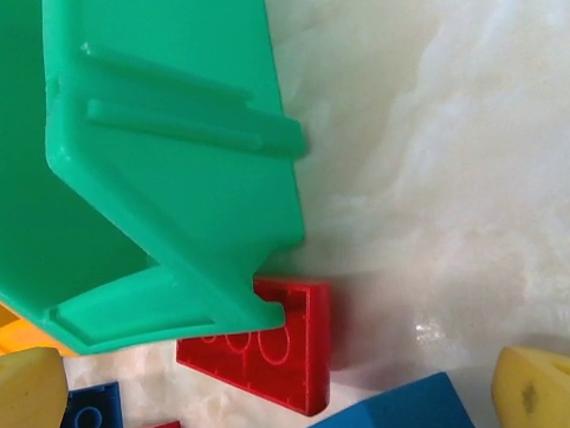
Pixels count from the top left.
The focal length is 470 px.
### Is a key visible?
No.

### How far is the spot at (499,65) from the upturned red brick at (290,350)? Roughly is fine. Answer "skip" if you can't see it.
9cm.

